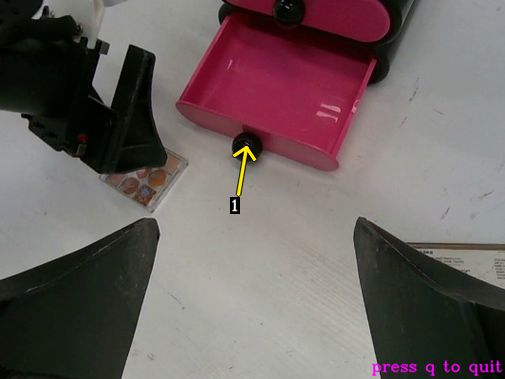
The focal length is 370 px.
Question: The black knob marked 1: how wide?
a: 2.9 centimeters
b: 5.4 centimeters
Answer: a

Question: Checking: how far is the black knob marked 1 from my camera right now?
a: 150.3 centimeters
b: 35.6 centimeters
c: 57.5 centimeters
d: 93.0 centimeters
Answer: b

